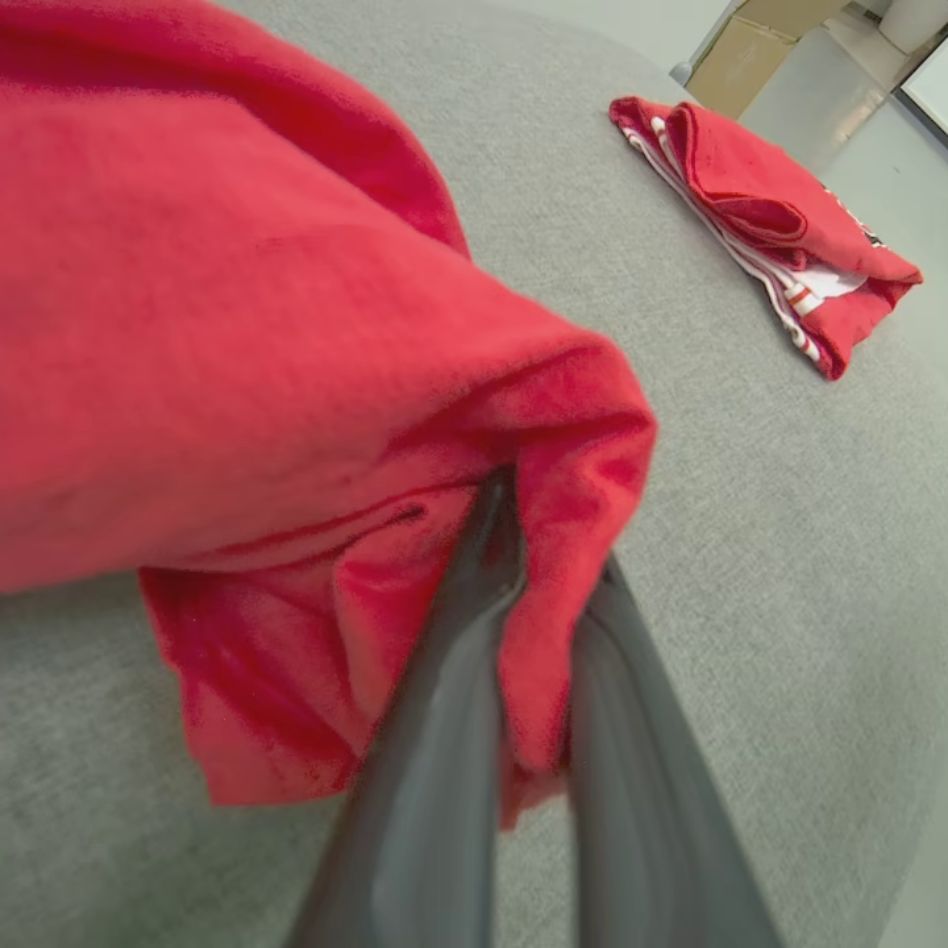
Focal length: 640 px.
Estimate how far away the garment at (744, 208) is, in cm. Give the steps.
Real size ≈ 19.2 cm
Endpoints: (621, 99), (876, 326)
Size in pixels = sqrt((876 - 621)^2 + (326 - 99)^2) = 341 px
Depth = focal length * real size / size in pixels = 640 * 19.2 / 341 = 36.0 cm
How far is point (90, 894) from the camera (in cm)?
9.5
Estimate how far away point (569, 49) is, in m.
0.398
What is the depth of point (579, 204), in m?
0.283
